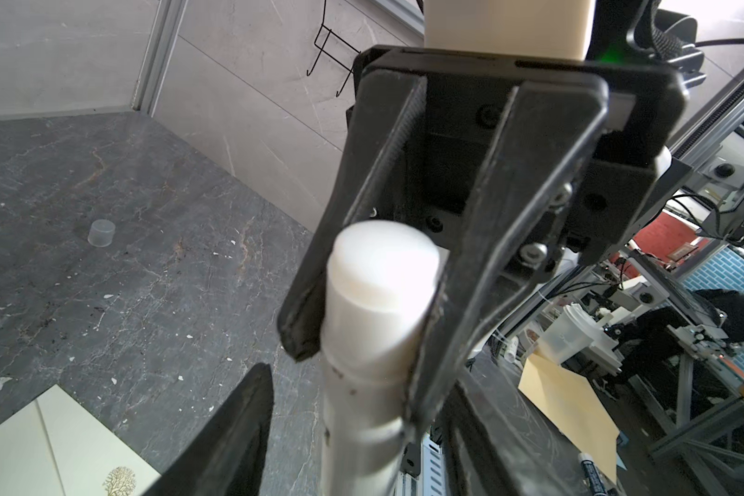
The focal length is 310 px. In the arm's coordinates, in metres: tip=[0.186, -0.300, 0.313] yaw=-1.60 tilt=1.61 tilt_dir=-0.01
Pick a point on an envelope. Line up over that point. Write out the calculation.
Envelope: at (52, 453)
Where the gripper would land: (353, 383)
Offset right in the image ≈ -0.124 m
Offset up in the image ≈ 0.093 m (measured parallel to the ground, though from here the point appears below the landing spot)
Image right, in the arm's axes = (cos(yaw), sin(yaw)) = (cos(-1.60), sin(-1.60)) = (-0.029, -1.000)
Image up, in the arm's axes = (-sin(yaw), cos(yaw)) = (1.000, -0.029)
Move = offset right × image right + offset up × image up = -0.124 × (-0.029, -1.000) + 0.093 × (1.000, -0.029) = (0.097, 0.121) m
Target = tip + move = (0.186, -0.300) + (0.097, 0.121) = (0.283, -0.179) m
Distance to move = √(0.097² + 0.121²) = 0.155 m
Lined up already (within 0.02 m)? 0.155 ≥ 0.02, so no
